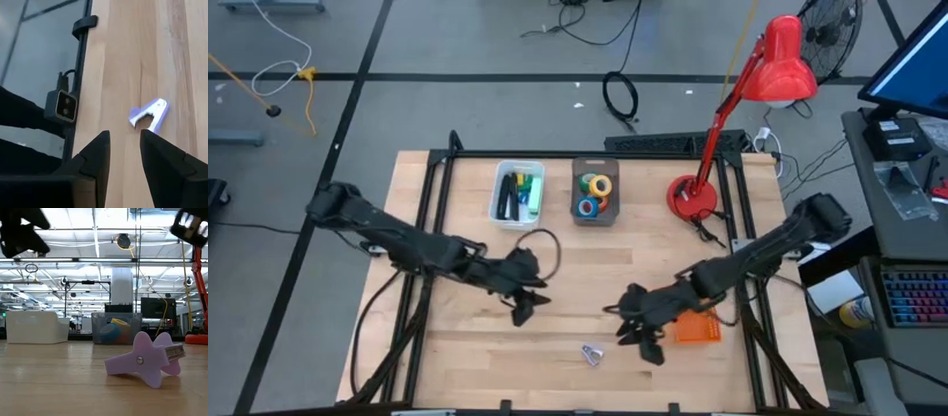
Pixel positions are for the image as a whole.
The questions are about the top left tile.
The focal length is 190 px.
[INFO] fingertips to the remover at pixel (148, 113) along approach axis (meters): 0.14
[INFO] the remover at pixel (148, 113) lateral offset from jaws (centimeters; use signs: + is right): +5
